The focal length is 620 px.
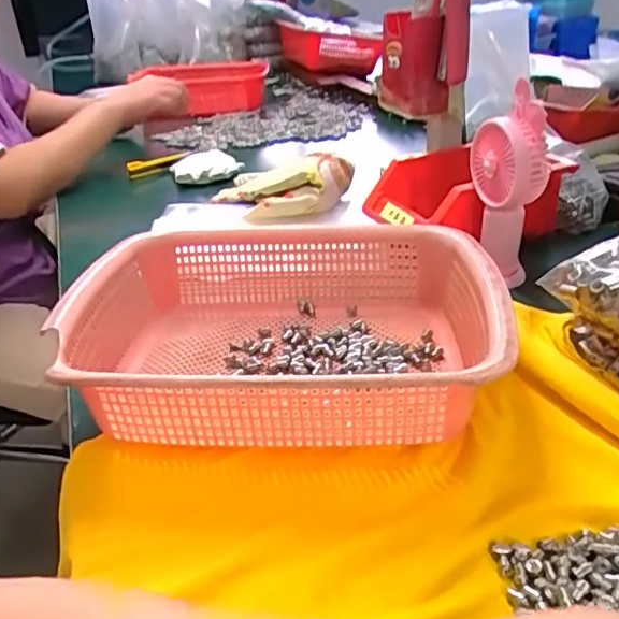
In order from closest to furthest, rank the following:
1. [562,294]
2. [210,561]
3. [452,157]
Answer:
[210,561] → [562,294] → [452,157]

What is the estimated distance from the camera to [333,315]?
0.53 metres

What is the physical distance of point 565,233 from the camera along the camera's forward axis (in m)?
0.63

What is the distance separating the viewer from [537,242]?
634 millimetres

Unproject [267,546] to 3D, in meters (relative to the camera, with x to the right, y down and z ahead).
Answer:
(-0.023, 0.127, 0.332)

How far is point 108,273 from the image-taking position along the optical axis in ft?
1.54

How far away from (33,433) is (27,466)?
0.08 meters

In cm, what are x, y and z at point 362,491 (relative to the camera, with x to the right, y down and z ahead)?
(3.1, 10.8, 36.5)

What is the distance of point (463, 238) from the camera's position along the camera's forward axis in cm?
46.9

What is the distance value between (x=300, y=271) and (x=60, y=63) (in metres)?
1.89

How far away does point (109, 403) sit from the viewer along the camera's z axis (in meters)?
0.37

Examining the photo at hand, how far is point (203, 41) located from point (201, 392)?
1369 millimetres

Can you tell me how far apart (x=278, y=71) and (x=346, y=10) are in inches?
39.97

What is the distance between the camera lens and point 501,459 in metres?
0.38

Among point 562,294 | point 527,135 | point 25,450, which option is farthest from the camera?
point 25,450

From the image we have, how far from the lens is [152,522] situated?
13.52 inches

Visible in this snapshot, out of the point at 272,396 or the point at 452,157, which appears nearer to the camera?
the point at 272,396

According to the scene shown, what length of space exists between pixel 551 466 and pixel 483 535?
0.225ft

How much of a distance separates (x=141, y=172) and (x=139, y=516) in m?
0.71

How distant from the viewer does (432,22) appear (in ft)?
2.00

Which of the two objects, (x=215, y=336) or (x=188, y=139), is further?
(x=188, y=139)

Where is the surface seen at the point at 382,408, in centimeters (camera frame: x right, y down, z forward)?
(4.2, 5.8, 35.8)

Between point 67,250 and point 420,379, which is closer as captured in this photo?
point 420,379
